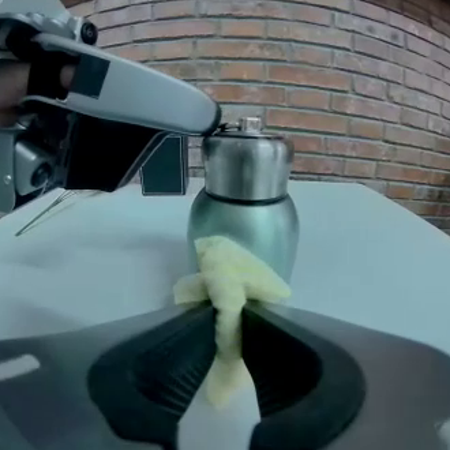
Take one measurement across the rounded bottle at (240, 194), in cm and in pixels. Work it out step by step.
Real span ≈ 5.3 cm
Edges: (202, 188), (294, 204)
Span in pixels = √((294 − 202)² + (204 − 188)²) = 93 px
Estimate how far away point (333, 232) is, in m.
0.294
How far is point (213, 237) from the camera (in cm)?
10.9
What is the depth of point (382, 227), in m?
0.306
